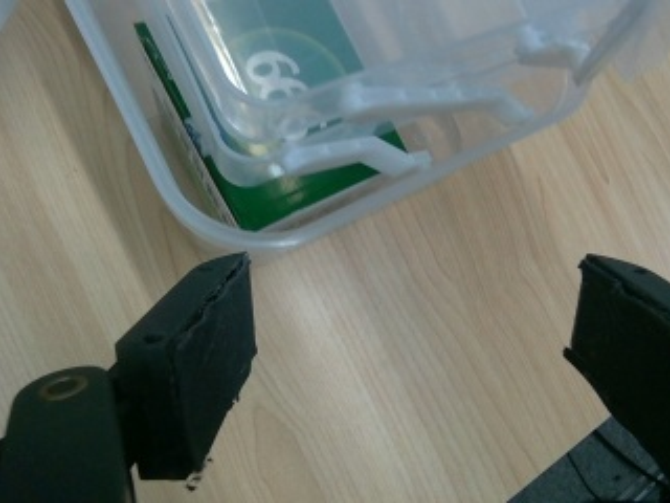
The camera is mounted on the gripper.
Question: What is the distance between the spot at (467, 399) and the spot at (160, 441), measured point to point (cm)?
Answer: About 22.3 cm

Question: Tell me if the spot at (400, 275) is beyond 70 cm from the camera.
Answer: No

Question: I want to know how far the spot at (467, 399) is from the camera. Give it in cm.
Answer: About 26.0 cm

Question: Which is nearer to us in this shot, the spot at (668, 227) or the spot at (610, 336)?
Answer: The spot at (610, 336)

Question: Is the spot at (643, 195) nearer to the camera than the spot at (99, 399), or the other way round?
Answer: The spot at (99, 399)

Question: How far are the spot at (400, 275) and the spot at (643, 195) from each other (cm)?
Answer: About 20.8 cm

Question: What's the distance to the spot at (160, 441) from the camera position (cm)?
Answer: About 7.1 cm

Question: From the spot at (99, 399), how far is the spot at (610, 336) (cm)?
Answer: About 8.4 cm

